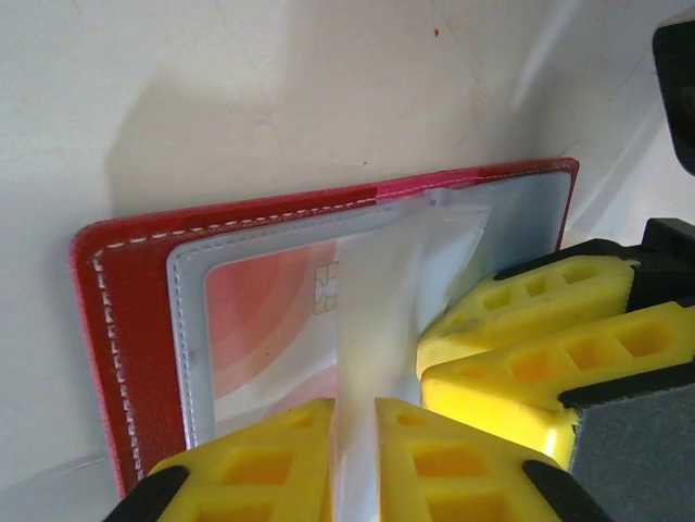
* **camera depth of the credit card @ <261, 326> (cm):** 8.4
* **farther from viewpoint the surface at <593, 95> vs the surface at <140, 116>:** surface at <593, 95>
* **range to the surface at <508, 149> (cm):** 12.9
